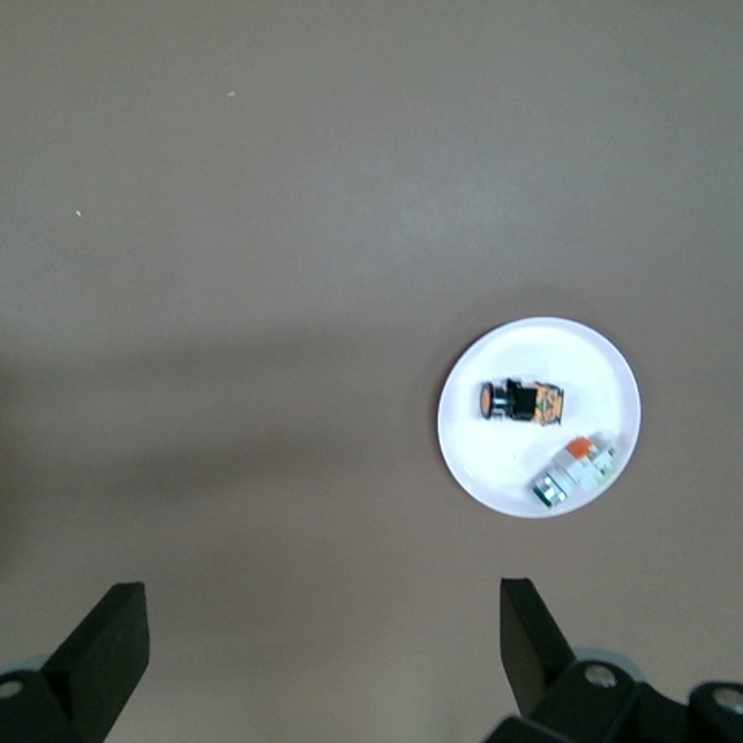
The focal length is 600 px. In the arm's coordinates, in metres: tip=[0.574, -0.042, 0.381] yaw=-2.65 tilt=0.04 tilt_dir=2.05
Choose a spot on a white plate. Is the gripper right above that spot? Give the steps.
White plate: pixel (494, 457)
Going straight down, the gripper lands at: (346, 373)
Gap right in the picture ≈ 0.136 m
Gap up in the picture ≈ -0.080 m
Picture right, in the arm's axes = (cos(yaw), sin(yaw)) = (cos(-2.65), sin(-2.65)) = (-0.882, -0.472)
Picture up, in the arm's axes = (-sin(yaw), cos(yaw)) = (0.472, -0.882)
Move = gap right × picture right + gap up × picture up = 0.136 × (-0.882, -0.472) + (-0.080) × (0.472, -0.882) = (-0.158, 0.006) m
New position = tip + move = (0.574, -0.042) + (-0.158, 0.006) = (0.416, -0.036) m
Distance to move = √((-0.158)² + 0.006²) = 0.158 m
Lined up (within 0.02 m)? 0.158 ≥ 0.02, so no
